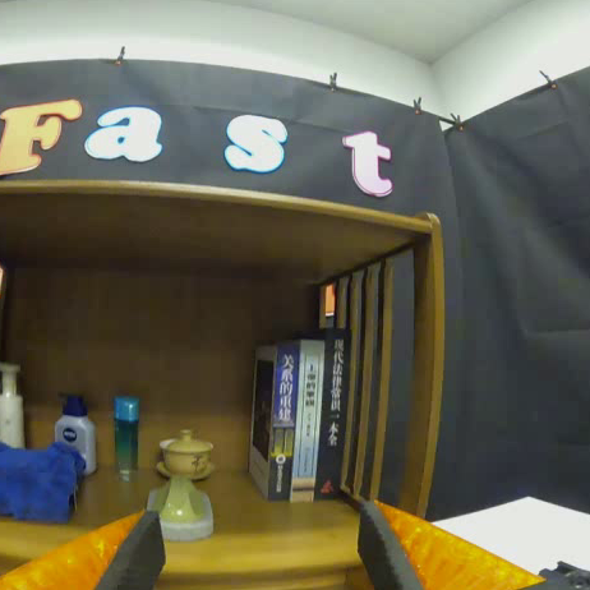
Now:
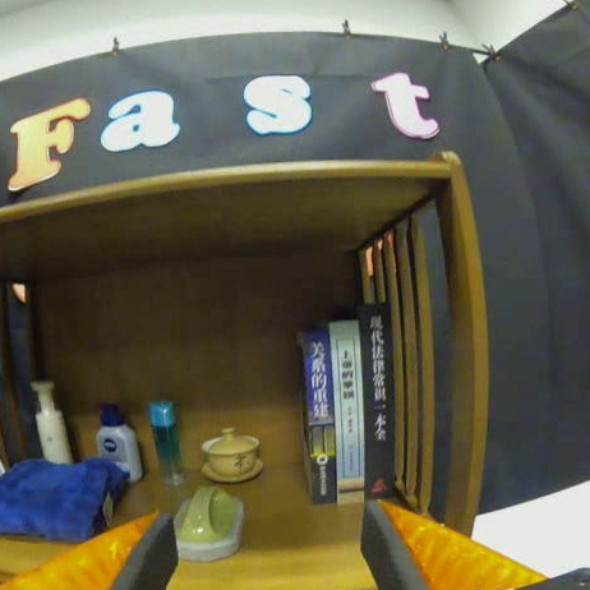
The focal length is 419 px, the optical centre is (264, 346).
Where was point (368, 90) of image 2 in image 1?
[338, 143]
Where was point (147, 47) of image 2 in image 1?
[149, 63]
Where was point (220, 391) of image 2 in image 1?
[177, 395]
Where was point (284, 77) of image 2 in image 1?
[266, 118]
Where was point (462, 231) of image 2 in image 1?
[434, 277]
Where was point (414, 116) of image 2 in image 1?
[373, 175]
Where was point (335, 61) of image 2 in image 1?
[315, 111]
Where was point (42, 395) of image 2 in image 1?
[7, 377]
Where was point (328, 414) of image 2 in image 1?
[291, 418]
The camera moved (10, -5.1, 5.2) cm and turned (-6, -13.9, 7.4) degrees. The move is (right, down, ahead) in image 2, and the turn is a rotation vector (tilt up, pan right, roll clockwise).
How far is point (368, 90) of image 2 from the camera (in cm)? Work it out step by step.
In image 1: (338, 143)
Lens distortion: too large to triangulate
Estimated depth: about 98.7 cm
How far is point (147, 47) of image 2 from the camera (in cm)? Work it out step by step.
In image 1: (149, 63)
Lens distortion: too large to triangulate
Estimated depth: about 96.9 cm
